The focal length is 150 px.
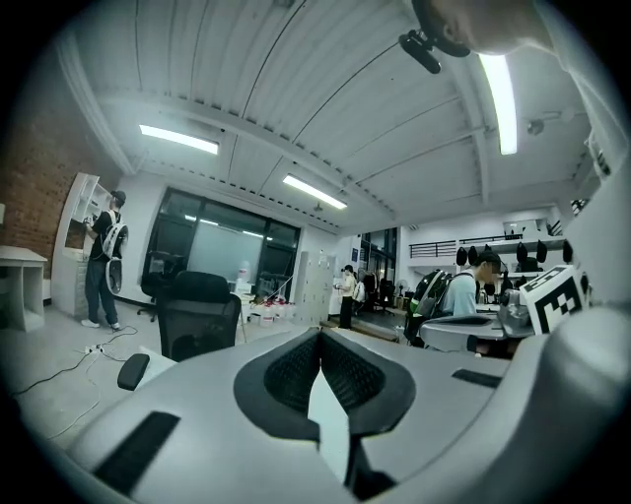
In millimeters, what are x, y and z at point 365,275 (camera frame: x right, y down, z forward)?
(1654, 744, 5083)

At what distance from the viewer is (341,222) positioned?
4.24 m

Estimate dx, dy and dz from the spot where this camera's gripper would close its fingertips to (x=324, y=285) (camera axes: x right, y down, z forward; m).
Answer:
(0.159, 0.753, 3.588)

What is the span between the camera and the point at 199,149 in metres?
1.77

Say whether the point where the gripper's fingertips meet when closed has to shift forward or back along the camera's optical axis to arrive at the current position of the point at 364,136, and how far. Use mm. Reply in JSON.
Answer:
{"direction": "forward", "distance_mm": 1389}

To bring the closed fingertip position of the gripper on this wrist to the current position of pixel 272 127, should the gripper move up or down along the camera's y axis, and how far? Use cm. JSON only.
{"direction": "up", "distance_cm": 165.3}

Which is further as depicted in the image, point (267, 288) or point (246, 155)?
point (267, 288)

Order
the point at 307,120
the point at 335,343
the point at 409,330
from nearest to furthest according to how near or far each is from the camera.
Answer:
the point at 335,343 → the point at 307,120 → the point at 409,330

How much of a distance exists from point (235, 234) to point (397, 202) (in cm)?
368.0

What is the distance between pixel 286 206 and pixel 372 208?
2.08m

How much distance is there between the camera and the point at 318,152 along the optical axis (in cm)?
186.8

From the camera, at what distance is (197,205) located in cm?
279.1

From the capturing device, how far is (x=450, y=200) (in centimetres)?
220.9

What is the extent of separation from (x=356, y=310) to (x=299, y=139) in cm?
408.7

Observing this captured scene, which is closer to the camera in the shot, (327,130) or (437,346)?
(437,346)

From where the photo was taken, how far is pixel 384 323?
330.6cm

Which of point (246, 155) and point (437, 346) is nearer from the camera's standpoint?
point (437, 346)

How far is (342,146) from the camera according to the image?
171.0 centimetres

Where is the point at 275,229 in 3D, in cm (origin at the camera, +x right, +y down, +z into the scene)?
(-114.2, -65.1, 388.0)

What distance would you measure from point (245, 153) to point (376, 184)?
2234mm

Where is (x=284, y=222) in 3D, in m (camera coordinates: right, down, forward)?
(-0.941, -0.870, 4.049)

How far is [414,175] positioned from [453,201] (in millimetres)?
1121

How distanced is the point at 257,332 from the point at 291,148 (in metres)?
3.02

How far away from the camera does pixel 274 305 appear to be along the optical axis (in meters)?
3.17

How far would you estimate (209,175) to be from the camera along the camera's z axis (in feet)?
8.29

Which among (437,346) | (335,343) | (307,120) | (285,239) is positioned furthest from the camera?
(285,239)

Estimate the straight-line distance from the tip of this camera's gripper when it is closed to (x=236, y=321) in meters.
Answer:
0.97
